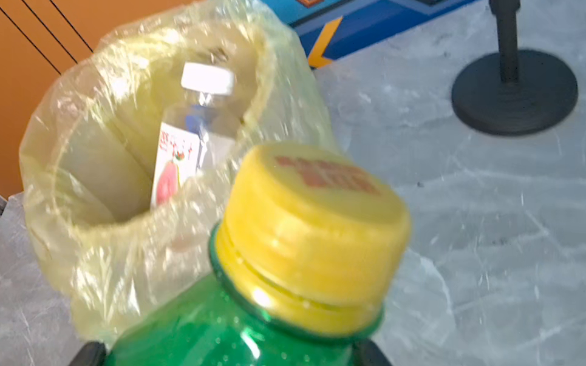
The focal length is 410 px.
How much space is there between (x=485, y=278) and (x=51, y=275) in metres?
0.354

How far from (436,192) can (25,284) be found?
0.611m

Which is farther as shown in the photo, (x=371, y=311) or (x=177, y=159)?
(x=177, y=159)

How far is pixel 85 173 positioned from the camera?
317 millimetres

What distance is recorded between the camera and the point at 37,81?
60.6cm

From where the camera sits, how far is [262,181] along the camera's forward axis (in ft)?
0.236

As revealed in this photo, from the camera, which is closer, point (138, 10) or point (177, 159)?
point (177, 159)

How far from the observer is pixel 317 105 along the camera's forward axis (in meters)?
0.254

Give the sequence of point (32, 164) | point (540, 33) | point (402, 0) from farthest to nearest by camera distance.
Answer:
point (402, 0)
point (540, 33)
point (32, 164)

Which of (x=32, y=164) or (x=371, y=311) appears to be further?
(x=32, y=164)

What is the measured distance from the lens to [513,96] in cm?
46.9

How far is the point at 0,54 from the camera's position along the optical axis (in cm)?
56.2

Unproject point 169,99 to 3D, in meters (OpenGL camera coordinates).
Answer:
(-0.119, 0.074, -0.370)

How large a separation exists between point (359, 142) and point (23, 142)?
378 mm

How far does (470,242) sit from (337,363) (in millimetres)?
376

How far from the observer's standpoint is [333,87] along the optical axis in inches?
23.92

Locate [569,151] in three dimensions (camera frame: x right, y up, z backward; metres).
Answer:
(0.258, 0.033, -0.437)

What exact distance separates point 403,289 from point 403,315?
0.023 meters

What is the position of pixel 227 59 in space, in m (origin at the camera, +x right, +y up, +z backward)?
(-0.060, 0.103, -0.349)

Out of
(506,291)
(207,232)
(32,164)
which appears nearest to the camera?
(207,232)

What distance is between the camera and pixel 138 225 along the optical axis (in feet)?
0.742

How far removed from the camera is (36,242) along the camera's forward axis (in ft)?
0.830

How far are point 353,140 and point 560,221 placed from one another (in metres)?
0.220
